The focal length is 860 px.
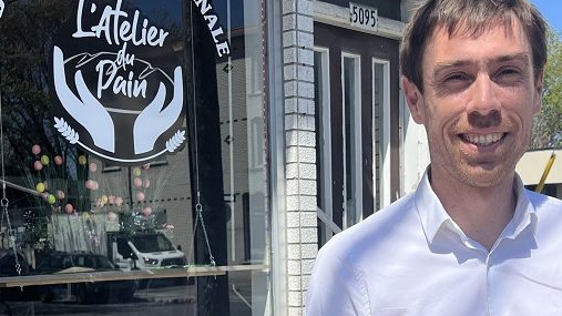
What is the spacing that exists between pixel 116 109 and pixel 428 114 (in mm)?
3366

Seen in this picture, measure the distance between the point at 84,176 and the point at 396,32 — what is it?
9.18 feet

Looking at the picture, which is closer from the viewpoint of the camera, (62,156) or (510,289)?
(510,289)

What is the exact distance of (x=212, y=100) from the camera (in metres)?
5.45

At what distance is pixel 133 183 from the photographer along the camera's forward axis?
4.99 meters

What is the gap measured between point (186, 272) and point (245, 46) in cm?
148

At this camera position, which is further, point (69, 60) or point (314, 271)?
point (69, 60)

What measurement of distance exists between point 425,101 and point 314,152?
365 cm

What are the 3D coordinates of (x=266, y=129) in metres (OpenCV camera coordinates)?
(-0.09, -0.18, 5.52)

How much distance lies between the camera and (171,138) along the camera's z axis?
17.2ft

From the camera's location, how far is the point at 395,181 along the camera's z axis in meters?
6.70

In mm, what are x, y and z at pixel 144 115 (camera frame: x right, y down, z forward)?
(-790, -240, 5113)

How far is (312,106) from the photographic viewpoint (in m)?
5.54

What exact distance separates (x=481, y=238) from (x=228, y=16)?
3.89 meters

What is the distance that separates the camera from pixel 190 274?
524 centimetres

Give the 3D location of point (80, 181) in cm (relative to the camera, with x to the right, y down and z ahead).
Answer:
(-109, 13, 478)

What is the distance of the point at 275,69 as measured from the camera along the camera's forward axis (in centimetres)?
553

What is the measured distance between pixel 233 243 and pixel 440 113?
3748 millimetres

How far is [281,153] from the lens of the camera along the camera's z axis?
17.9ft

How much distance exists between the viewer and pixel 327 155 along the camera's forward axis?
6.33 meters
